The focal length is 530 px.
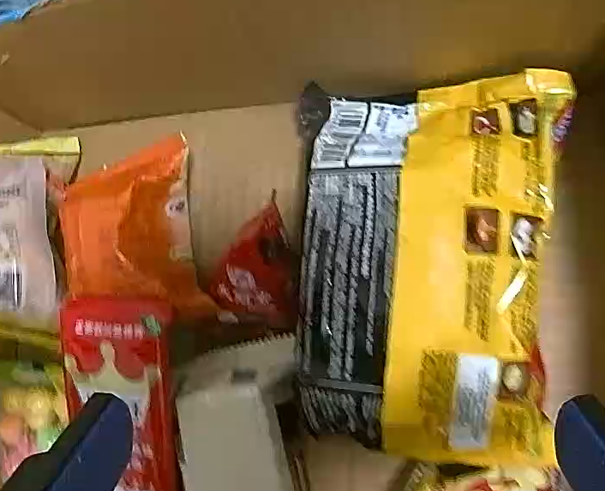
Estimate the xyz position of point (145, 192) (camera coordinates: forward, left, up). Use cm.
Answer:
(24.1, 7.4, 2.5)

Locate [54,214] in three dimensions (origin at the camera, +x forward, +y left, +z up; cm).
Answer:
(25.7, 13.1, 1.6)

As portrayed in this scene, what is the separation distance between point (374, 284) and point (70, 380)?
15.2 cm

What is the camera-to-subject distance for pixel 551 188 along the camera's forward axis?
19.4 centimetres

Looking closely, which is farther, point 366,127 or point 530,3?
point 366,127

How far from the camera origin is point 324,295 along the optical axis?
217mm

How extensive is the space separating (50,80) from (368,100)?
165 millimetres

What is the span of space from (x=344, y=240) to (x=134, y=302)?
99 millimetres

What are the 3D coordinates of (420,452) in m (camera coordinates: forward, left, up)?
(0.203, -0.048, -0.086)

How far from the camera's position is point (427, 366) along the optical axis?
0.650 feet

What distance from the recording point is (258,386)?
0.744 feet

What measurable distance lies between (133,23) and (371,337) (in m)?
0.164

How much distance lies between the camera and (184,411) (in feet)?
0.744

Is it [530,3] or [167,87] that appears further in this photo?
[167,87]

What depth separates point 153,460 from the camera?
0.722 feet

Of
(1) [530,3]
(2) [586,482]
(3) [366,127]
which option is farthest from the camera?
(3) [366,127]

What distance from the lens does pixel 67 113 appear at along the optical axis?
0.283 metres

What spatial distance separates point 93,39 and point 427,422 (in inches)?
8.56

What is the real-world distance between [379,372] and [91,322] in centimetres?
13.3

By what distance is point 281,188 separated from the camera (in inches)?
10.29

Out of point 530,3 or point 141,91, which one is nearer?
point 530,3

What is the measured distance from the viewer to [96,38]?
211 millimetres

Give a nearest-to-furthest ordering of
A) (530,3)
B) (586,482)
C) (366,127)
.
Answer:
(586,482)
(530,3)
(366,127)
